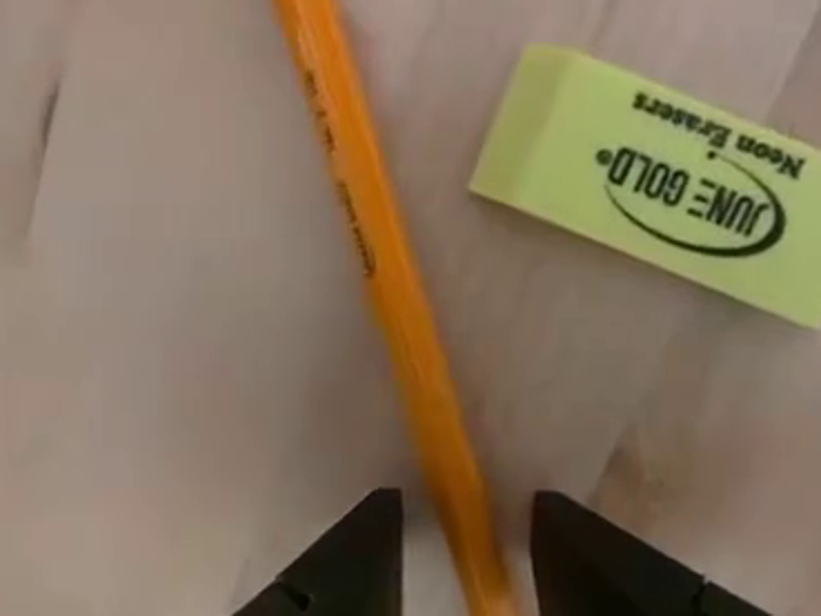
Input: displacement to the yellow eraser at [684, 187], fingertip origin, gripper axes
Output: Right 0.8 in, up 1.9 in, back 0.5 in.
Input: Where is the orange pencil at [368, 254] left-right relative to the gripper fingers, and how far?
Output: Left 0.6 in.
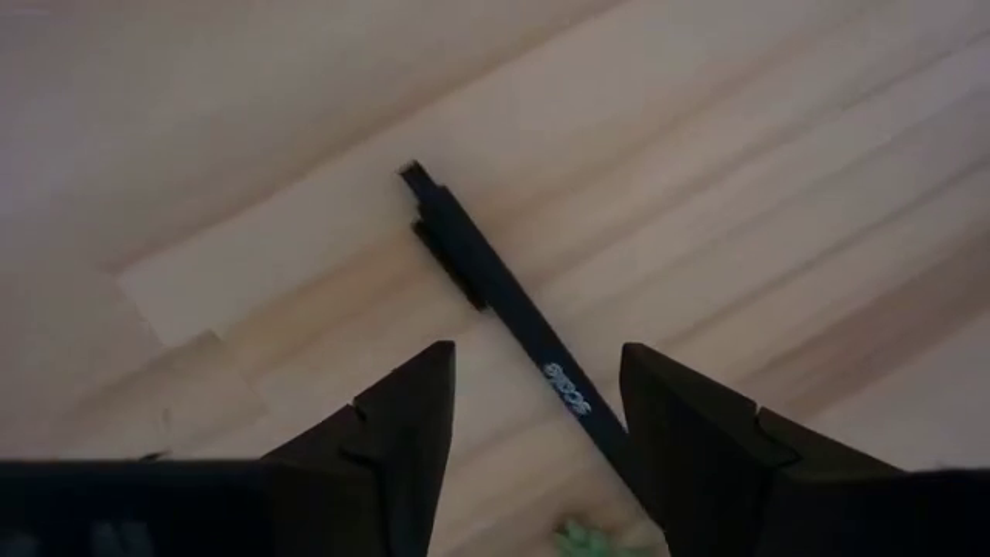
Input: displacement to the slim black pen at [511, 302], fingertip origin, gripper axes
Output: Left 0.3 in, up 0.2 in, forward 1.2 in.
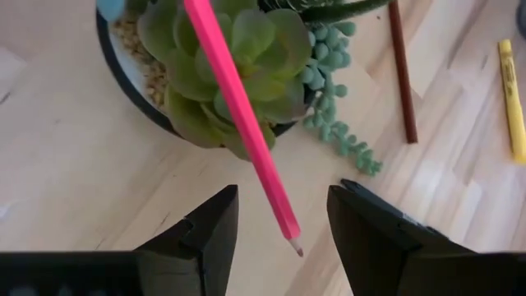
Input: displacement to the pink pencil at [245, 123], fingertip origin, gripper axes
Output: Left 0.6 in, up 1.3 in, back 0.4 in.
